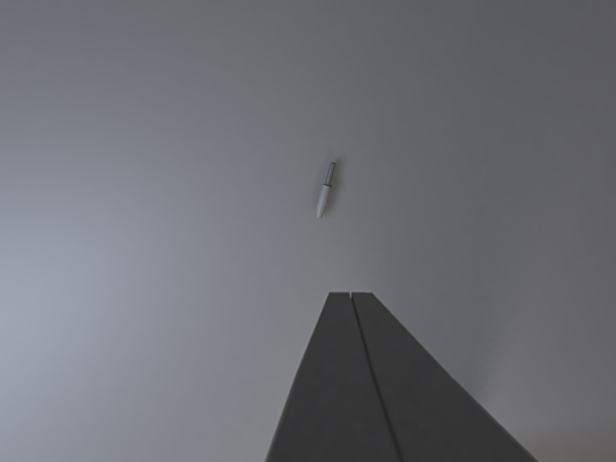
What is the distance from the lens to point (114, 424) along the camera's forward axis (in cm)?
37.0

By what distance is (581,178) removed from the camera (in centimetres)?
28.4

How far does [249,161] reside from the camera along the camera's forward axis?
28.8cm

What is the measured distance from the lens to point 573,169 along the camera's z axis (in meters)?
0.28

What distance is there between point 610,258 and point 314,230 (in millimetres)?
243

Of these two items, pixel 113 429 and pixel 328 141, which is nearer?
pixel 328 141

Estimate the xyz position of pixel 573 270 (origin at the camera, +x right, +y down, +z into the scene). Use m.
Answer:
(0.219, 0.033, 0.306)

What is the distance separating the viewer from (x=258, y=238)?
307 millimetres

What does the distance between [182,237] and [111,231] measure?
0.06 meters

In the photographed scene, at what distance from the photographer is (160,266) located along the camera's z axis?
31.7 cm

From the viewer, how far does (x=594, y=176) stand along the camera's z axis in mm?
283

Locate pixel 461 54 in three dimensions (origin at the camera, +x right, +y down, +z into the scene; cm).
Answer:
(10.8, -12.5, 26.1)

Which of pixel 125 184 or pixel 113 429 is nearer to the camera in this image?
pixel 125 184

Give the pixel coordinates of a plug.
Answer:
(324, 192)

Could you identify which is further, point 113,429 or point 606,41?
point 113,429

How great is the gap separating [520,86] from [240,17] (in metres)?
0.20

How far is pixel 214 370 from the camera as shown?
1.137 ft

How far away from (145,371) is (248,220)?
0.18 meters
